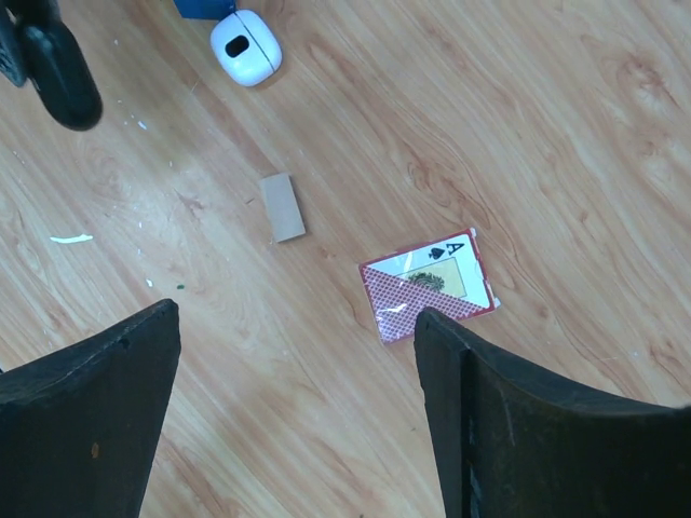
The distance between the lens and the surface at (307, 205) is 37 centimeters.
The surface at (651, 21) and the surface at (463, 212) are 22 centimeters apart.
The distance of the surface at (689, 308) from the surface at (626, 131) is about 15 centimeters.
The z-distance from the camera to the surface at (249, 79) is 35 centimeters.
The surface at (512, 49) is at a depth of 38 centimeters.
